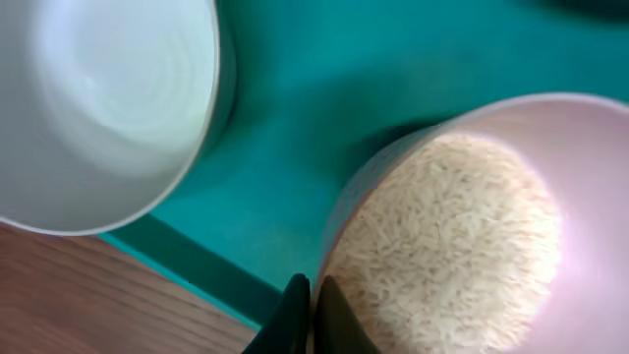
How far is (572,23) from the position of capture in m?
0.116

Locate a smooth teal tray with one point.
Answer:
[294,117]

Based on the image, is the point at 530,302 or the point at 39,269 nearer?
the point at 530,302

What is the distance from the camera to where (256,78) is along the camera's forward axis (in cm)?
13.2

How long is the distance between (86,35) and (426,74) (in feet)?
0.458

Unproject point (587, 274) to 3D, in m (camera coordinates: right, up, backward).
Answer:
(0.102, -0.037, -0.116)

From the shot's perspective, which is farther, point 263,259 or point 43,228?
point 263,259

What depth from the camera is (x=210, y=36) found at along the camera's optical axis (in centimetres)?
12.1

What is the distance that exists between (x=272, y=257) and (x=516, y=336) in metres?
0.105

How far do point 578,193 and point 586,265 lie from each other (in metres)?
0.028

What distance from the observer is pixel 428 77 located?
0.410ft

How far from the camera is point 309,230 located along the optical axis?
144 millimetres

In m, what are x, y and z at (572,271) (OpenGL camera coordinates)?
(0.099, -0.036, -0.119)

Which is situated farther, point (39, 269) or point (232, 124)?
point (39, 269)

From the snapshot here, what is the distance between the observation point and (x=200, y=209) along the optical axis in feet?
0.485

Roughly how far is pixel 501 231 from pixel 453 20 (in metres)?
0.083

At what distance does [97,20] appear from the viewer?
0.423 ft

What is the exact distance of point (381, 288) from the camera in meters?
0.124
